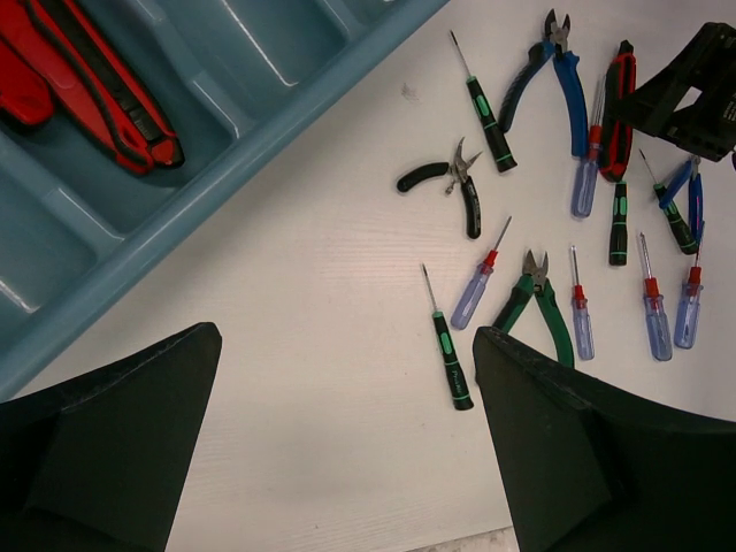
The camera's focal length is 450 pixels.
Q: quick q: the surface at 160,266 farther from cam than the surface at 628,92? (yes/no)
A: No.
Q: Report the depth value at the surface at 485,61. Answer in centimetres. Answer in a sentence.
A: The estimated depth of the surface at 485,61 from the camera is 44.9 centimeters.
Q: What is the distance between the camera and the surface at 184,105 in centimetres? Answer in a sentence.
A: Along the camera's viewing axis, the surface at 184,105 is 32.1 centimeters out.
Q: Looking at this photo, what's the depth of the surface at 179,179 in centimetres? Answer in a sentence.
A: The distance from the camera to the surface at 179,179 is 33.7 centimeters.
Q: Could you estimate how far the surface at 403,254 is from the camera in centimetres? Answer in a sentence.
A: The depth of the surface at 403,254 is 42.0 centimeters.
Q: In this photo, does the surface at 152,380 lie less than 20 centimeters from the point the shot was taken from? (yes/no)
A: Yes.
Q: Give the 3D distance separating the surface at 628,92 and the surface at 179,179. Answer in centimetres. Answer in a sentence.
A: The 3D distance between the surface at 628,92 and the surface at 179,179 comes to 48.4 centimeters.
